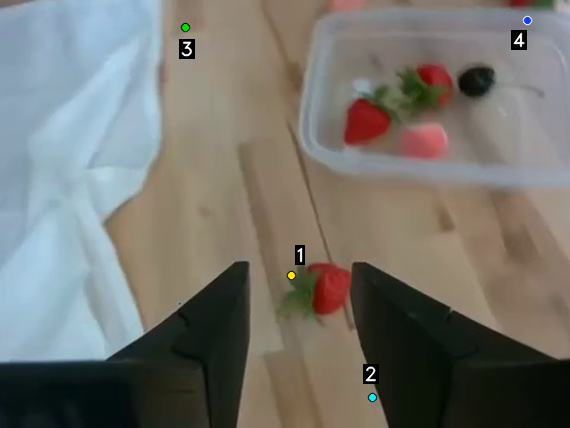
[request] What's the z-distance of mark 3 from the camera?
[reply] 35.3 cm
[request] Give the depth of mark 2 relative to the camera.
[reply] 23.3 cm
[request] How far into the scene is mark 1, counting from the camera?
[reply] 26.3 cm
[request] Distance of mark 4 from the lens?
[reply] 25.4 cm
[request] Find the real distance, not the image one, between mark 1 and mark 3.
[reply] 25.1 cm
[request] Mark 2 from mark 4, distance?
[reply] 26.0 cm
